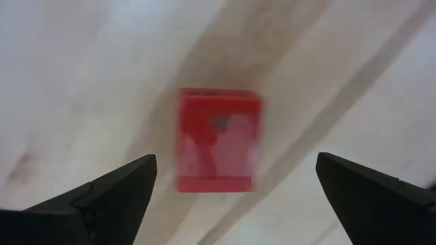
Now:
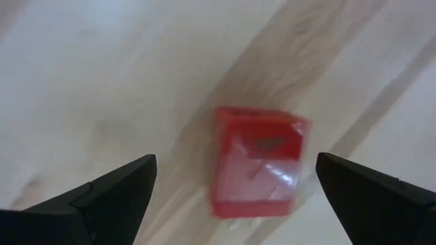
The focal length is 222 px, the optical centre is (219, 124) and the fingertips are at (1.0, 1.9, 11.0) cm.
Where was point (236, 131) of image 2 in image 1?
[192, 110]
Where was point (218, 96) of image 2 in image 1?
[181, 78]
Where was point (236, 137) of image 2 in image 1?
[192, 115]
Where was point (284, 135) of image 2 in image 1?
[241, 113]
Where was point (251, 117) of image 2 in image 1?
[208, 96]
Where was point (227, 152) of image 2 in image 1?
[184, 129]
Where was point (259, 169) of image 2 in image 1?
[218, 145]
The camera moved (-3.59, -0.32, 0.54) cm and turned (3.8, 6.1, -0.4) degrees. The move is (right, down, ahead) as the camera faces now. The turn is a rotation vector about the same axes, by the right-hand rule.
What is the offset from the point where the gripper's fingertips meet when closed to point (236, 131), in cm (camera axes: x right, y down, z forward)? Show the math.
Same point in image 1: (192, 110)
Lens distortion: small
Without the rotation = (192, 110) rotated by (-3.8, -6.1, 0.4) degrees = (168, 124)
Shift in x = 168 - 236 = -68 px
Pixels from centre = 168 - 219 = -51 px
Depth = (focal length * move right - pixels from centre * move ahead) / shift = (222 * (-3.59) - (-51) * 0.54) / (-68) = (-796.98 - (-27.54)) / (-68) = -769.44 / (-68) = 11.3 cm
Right of the camera = (x - centre x) * depth / focal length = (236 - 219) * 11.3 / 222 = 0.9 cm
Down from the camera = (y - centre y) * depth / focal length = (131 - 124) * 11.3 / 222 = 0.4 cm
Offset = (right, down, depth) - fingertips = (0.9, 0.4, 11.3) - (1.0, 1.9, 11.0) = (-0.1, -1.5, 0.3) cm
Between the fingers? maybe
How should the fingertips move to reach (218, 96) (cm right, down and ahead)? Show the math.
Same point in image 1: (181, 78)
Lens distortion: small
Without the rotation = (181, 78) rotated by (-3.8, -6.1, 0.4) degrees = (157, 92)
Shift in x = 157 - 218 = -61 px
Pixels from centre = 157 - 219 = -62 px
Depth = (focal length * move right - pixels from centre * move ahead) / shift = (222 * (-3.59) - (-62) * 0.54) / (-61) = (-796.98 - (-33.48)) / (-61) = -763.5 / (-61) = 12.5 cm
Right of the camera = (x - centre x) * depth / focal length = (218 - 219) * 12.5 / 222 = -0.1 cm
Down from the camera = (y - centre y) * depth / focal length = (96 - 124) * 12.5 / 222 = -1.6 cm
Offset = (right, down, depth) - fingertips = (-0.1, -1.6, 12.5) - (1.0, 1.9, 11.0) = (-1.1, -3.5, 1.5) cm
Between the fingers? no
